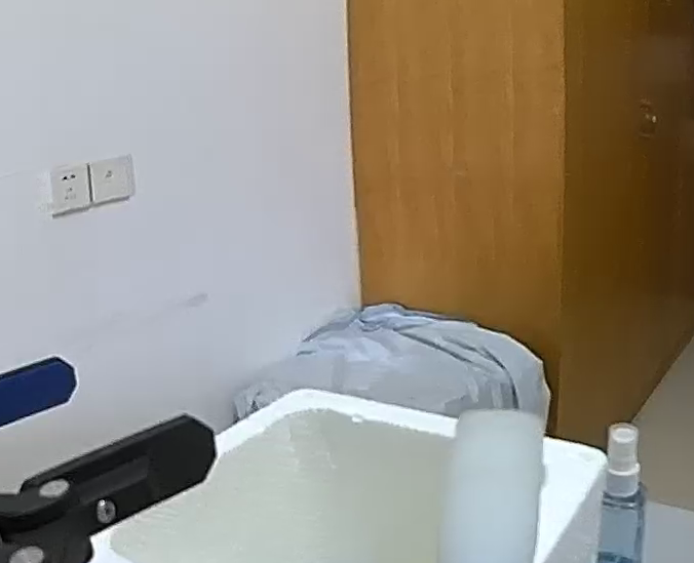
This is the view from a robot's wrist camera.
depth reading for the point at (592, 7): 4 ft
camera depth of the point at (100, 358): 4 ft
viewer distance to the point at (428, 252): 5 ft
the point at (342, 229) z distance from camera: 6 ft
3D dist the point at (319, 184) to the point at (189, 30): 2 ft
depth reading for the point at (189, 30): 4 ft
